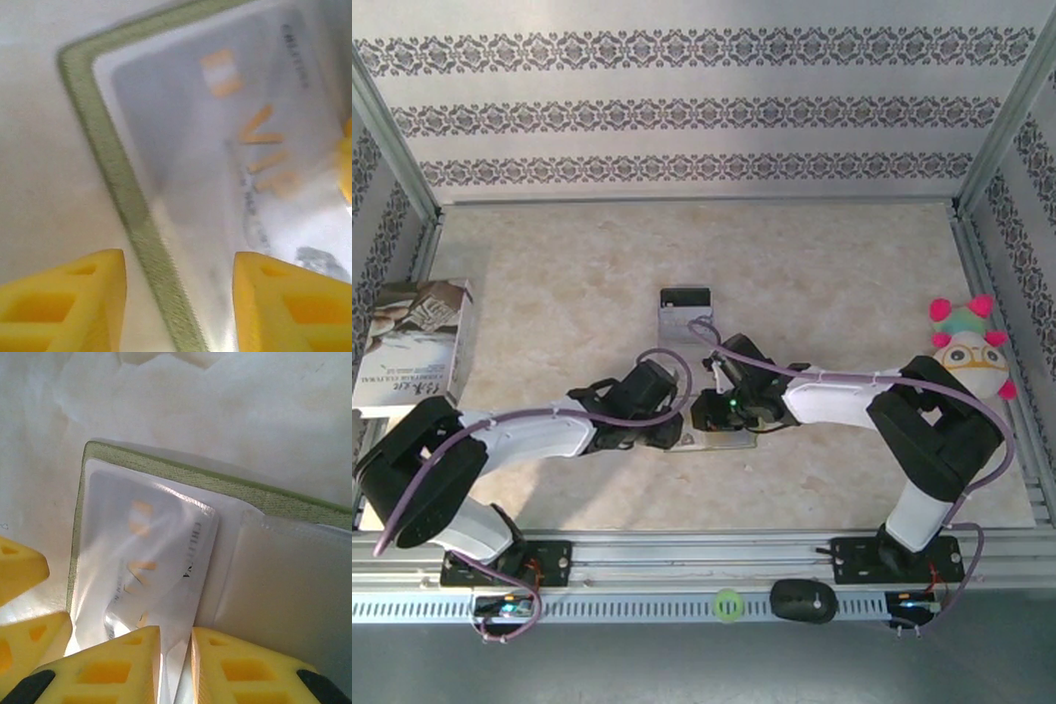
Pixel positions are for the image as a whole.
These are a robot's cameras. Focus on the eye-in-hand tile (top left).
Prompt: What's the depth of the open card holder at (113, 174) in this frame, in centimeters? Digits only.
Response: 10.4

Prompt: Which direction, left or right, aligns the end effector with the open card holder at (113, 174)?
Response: left

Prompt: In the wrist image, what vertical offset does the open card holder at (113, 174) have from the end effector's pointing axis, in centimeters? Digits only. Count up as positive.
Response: 1.5

